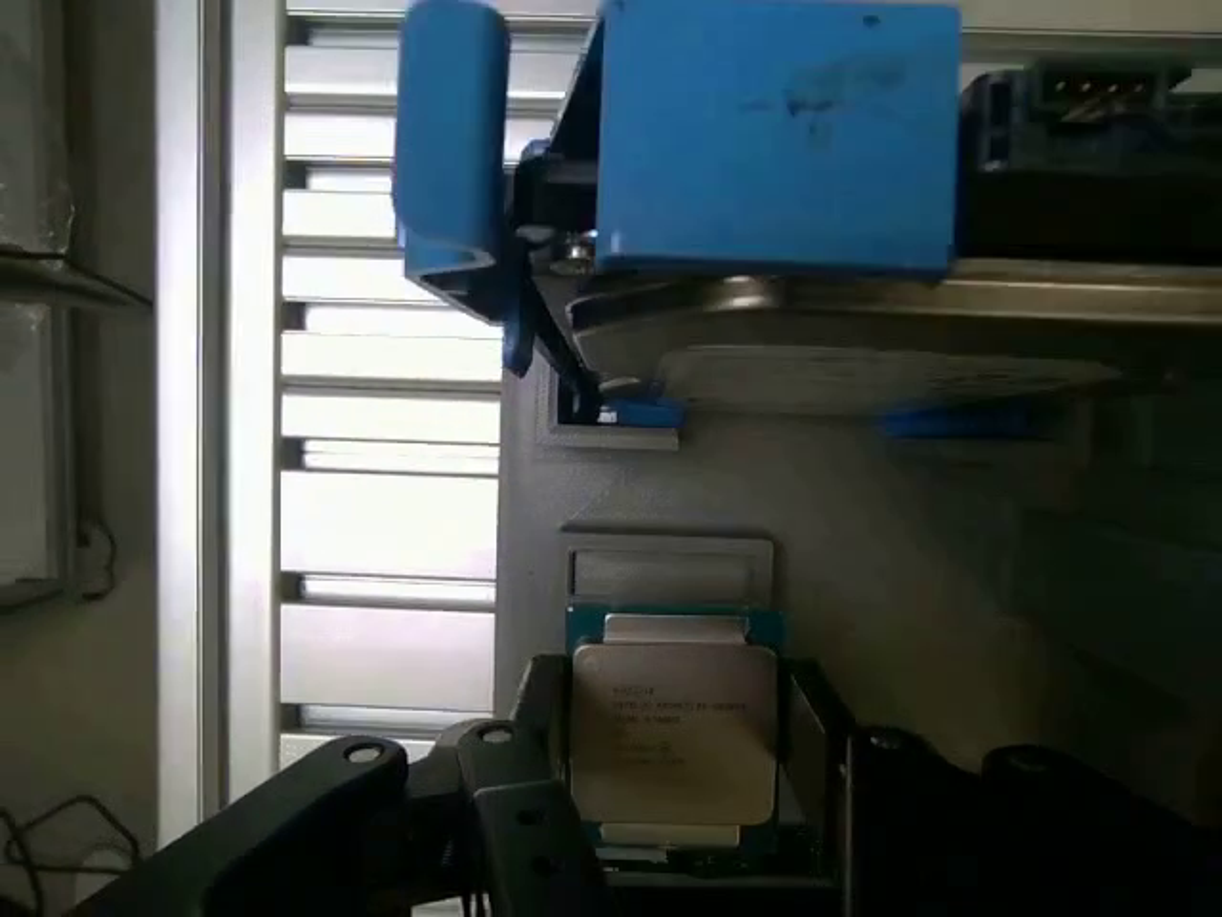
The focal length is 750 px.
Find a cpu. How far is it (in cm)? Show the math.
Location: (673, 736)
Edges: (671, 844), (675, 605)
Apparent size = √((675 − 671)² + (844 − 605)²) = 239 px
Real size ≈ 4.5 cm
Distance = focal length × real size / apparent size = 750 × 4.5 / 239 = 14.1 cm
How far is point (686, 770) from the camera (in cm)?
14.0
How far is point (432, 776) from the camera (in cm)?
10.4
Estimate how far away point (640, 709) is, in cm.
14.1
